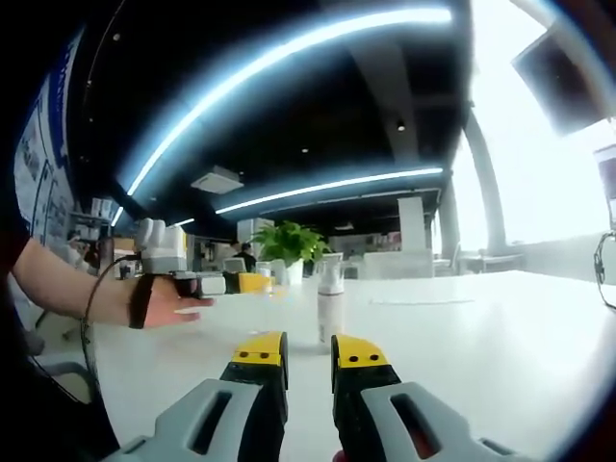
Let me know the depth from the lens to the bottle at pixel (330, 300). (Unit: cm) 24.6 centimeters from the camera.
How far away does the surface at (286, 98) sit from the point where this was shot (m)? Depth: 2.061 meters.
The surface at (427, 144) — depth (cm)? Approximately 281.4 centimeters.
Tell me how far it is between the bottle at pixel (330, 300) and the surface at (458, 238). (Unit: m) It comes to 4.051 meters.
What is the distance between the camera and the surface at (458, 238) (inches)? That's 128.1 inches.
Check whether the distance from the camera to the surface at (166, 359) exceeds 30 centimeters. no
